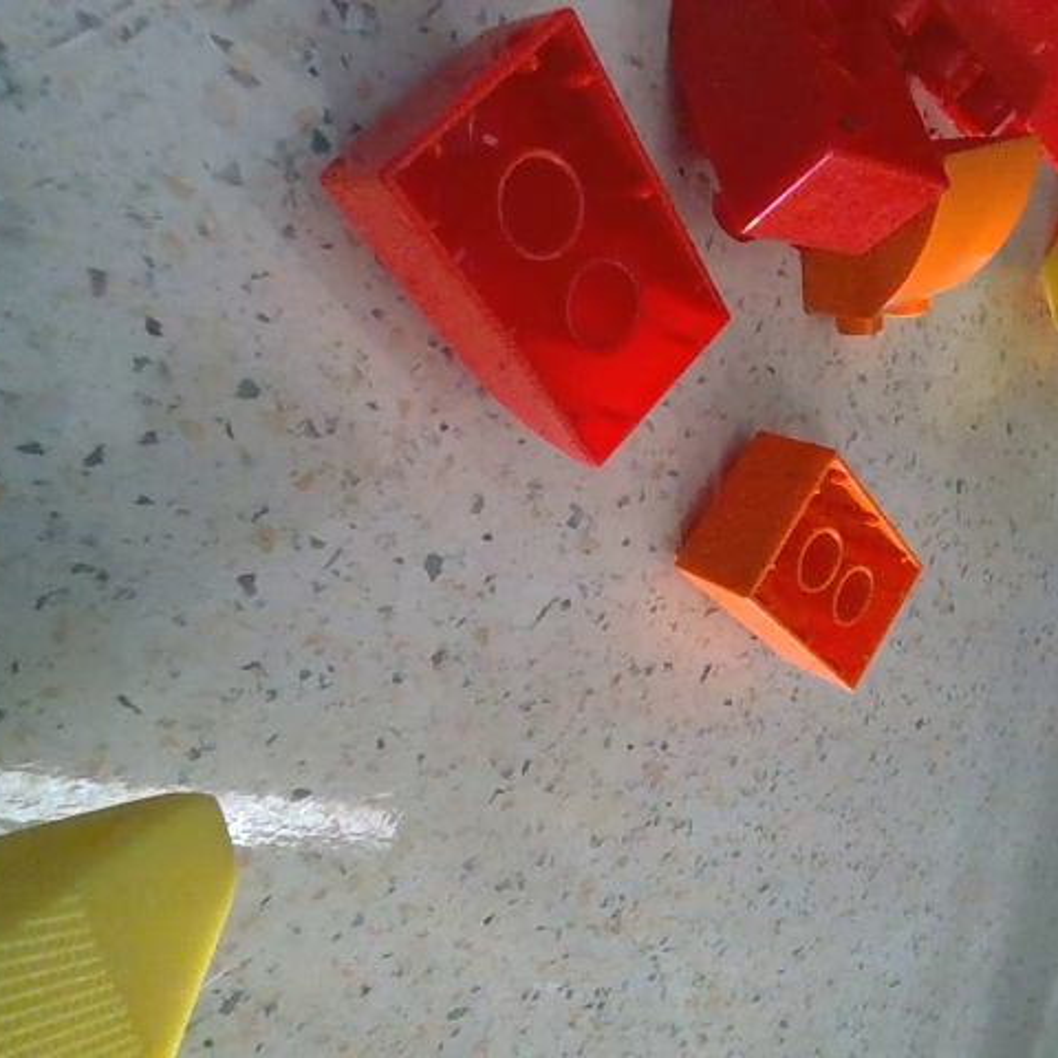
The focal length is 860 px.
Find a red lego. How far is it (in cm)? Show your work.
Position in the image: (503, 192)
Edge pixels: (429, 79), (676, 379)
Apparent size = √((676 - 429)² + (379 - 79)²) = 389 px
Real size ≈ 5.0 cm
Depth = focal length · real size / apparent size = 860 · 5.0 / 389 = 11.1 cm
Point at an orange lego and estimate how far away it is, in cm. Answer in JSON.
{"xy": [794, 549], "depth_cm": 15.9}
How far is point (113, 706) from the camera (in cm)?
10.9
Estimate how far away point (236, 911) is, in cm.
12.8
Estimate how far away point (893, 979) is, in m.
0.298
